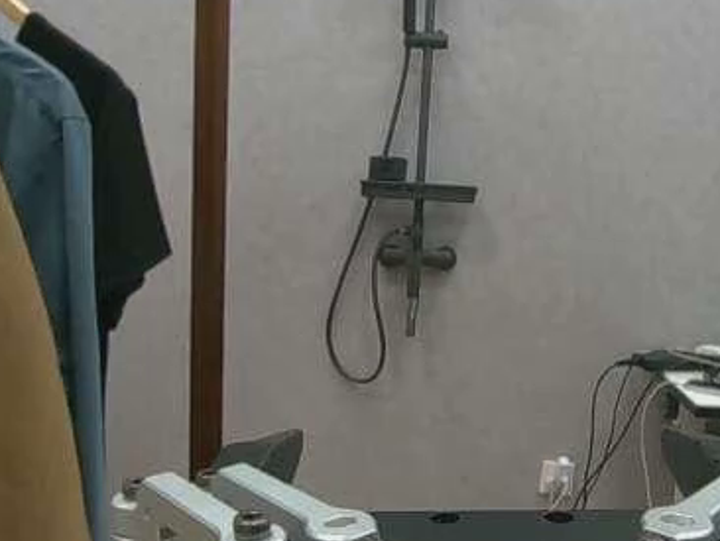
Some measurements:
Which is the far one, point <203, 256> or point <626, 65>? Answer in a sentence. As for point <203, 256> and point <626, 65>, the farther away is point <626, 65>.
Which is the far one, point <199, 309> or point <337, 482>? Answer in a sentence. As for point <199, 309> and point <337, 482>, the farther away is point <337, 482>.
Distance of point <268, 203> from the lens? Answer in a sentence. The estimated depth of point <268, 203> from the camera is 2.03 metres.
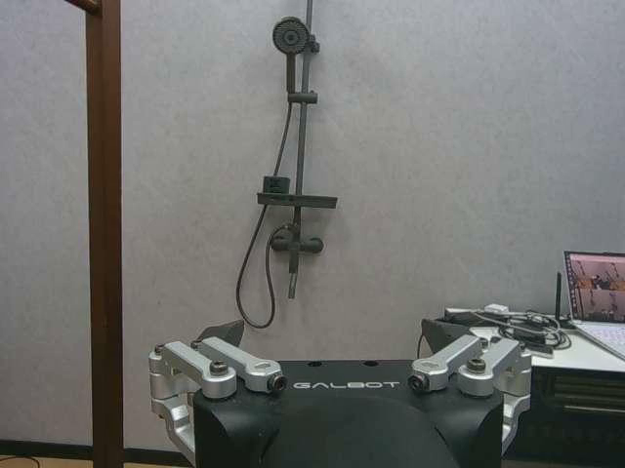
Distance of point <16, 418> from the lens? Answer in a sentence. The estimated depth of point <16, 418> from the camera is 1.59 metres.
